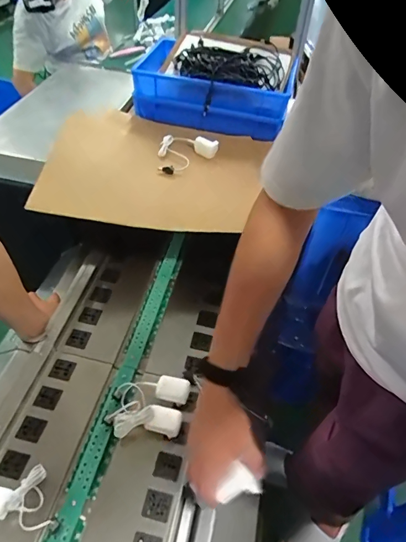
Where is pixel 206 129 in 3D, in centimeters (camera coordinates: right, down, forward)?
(1.0, -40.8, 113.7)

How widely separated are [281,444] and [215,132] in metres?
0.967

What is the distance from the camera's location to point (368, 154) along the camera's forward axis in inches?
14.20

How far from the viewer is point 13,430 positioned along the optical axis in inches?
26.70

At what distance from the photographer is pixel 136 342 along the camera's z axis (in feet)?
2.678

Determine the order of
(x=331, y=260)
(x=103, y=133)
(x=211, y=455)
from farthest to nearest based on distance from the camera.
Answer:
1. (x=103, y=133)
2. (x=331, y=260)
3. (x=211, y=455)

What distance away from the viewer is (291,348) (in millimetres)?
1133

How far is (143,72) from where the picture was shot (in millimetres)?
1056

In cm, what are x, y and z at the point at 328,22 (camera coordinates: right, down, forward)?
(10.6, -21.0, 33.2)

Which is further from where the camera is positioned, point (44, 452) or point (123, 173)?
point (123, 173)

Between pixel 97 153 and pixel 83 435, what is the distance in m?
0.674

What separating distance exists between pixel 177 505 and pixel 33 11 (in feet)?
5.310

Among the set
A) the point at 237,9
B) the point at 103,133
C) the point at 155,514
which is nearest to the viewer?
the point at 155,514

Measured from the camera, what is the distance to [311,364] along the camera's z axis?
1173mm

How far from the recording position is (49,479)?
2.103 feet

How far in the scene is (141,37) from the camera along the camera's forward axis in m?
1.723

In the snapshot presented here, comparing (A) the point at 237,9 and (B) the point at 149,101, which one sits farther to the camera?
(A) the point at 237,9

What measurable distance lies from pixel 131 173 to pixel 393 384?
0.815 metres

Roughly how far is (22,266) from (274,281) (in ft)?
2.440

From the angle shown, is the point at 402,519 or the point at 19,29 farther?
the point at 19,29

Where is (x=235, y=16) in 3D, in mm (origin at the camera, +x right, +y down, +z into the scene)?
(204, -1602, 2478)

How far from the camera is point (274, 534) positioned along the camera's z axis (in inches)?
44.18

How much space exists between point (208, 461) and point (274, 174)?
367 millimetres
